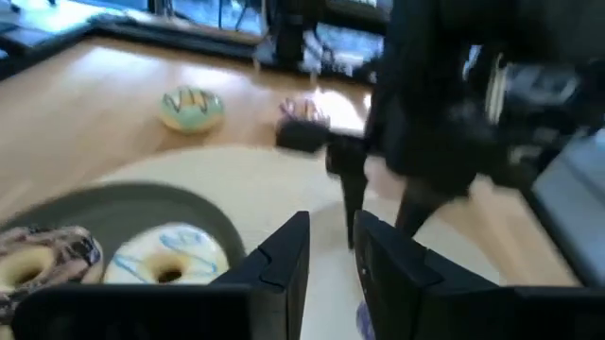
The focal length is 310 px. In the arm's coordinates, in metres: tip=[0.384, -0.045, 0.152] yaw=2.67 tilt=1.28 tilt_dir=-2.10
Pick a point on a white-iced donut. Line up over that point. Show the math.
White-iced donut: at (173, 255)
Spot straight below the gripper: below the image
Error right in the image ≈ -0.088 m
Error up in the image ≈ 0.070 m
Image right, in the arm's axes = (cos(yaw), sin(yaw)) = (cos(2.67), sin(2.67)) = (-0.891, 0.454)
Image up, in the arm's axes = (-sin(yaw), cos(yaw)) = (-0.454, -0.891)
Move = error right × image right + error up × image up = -0.088 × (-0.891, 0.454) + 0.070 × (-0.454, -0.891) = (0.047, -0.102) m
Goal = tip + move = (0.384, -0.045) + (0.047, -0.102) = (0.431, -0.147) m
Length of the move = √(0.047² + (-0.102)²) = 0.112 m
Lined up to begin with (within 0.02 m)? 0.112 ≥ 0.02, so no
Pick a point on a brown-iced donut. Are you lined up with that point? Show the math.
Brown-iced donut: at (49, 256)
Spot straight below the gripper: below the image
Error right in the image ≈ -0.169 m
Error up in the image ≈ 0.058 m
Image right, in the arm's axes = (cos(yaw), sin(yaw)) = (cos(2.67), sin(2.67)) = (-0.891, 0.454)
Image up, in the arm's axes = (-sin(yaw), cos(yaw)) = (-0.454, -0.891)
Move = error right × image right + error up × image up = -0.169 × (-0.891, 0.454) + 0.058 × (-0.454, -0.891) = (0.124, -0.128) m
Goal = tip + move = (0.384, -0.045) + (0.124, -0.128) = (0.508, -0.173) m
Length of the move = √(0.124² + (-0.128)²) = 0.178 m
Lined up (within 0.02 m)? 0.178 ≥ 0.02, so no
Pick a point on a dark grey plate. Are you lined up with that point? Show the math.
Dark grey plate: at (116, 209)
Spot straight below the gripper: below the image
Error right in the image ≈ -0.157 m
Error up in the image ≈ 0.123 m
Image right, in the arm's axes = (cos(yaw), sin(yaw)) = (cos(2.67), sin(2.67)) = (-0.891, 0.454)
Image up, in the arm's axes = (-sin(yaw), cos(yaw)) = (-0.454, -0.891)
Move = error right × image right + error up × image up = -0.157 × (-0.891, 0.454) + 0.123 × (-0.454, -0.891) = (0.084, -0.181) m
Goal = tip + move = (0.384, -0.045) + (0.084, -0.181) = (0.468, -0.226) m
Length of the move = √(0.084² + (-0.181)²) = 0.200 m
Lined up (within 0.02 m)? 0.200 ≥ 0.02, so no
